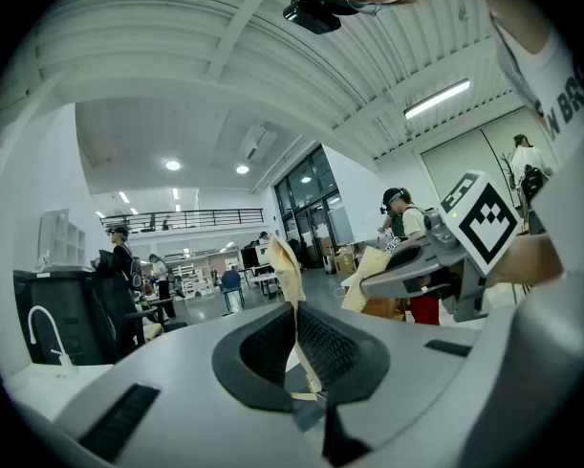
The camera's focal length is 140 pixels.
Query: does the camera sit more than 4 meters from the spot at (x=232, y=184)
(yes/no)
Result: yes
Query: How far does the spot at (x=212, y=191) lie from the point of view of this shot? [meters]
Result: 6.52 meters
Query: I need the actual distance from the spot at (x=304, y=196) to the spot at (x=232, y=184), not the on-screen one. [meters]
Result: 3.82 meters
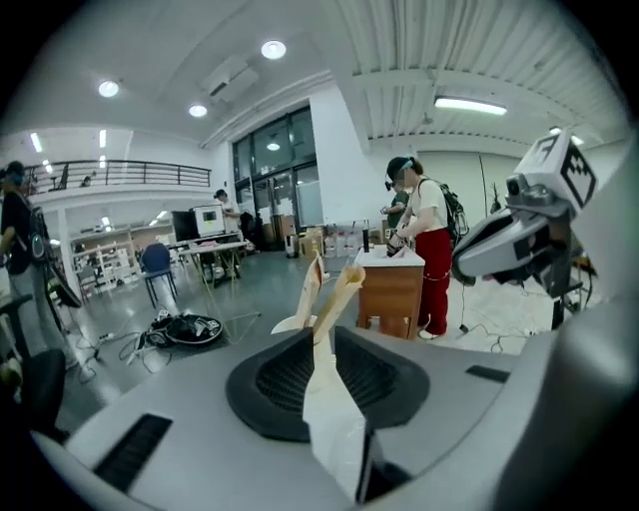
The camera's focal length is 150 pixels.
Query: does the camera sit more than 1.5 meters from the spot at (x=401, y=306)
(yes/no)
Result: no
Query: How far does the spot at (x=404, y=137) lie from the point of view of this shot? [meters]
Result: 2.65 meters
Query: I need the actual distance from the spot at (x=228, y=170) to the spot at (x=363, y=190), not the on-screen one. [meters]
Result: 4.75 meters
